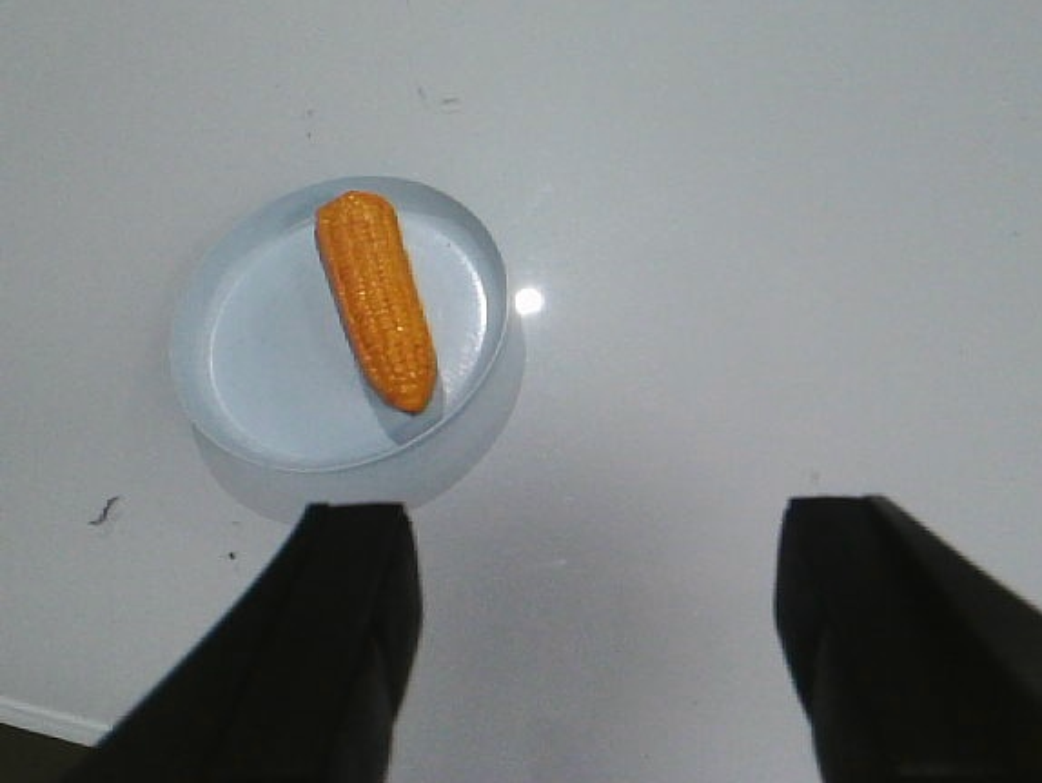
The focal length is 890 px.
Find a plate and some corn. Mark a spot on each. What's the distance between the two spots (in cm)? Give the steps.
Plate: at (273, 387), depth ≈ 48.3 cm
Corn: at (356, 227), depth ≈ 47.7 cm
Offset across the image ≈ 9.7 cm
Depth offset = 48.3 - 47.7 = 0.6 cm
Straight-line distance = √(offset across the image² + depth offset²) = √(9.7² + 0.6²) = 9.7 cm
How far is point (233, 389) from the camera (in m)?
0.484
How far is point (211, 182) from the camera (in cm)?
55.9
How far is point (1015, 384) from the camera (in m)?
0.455
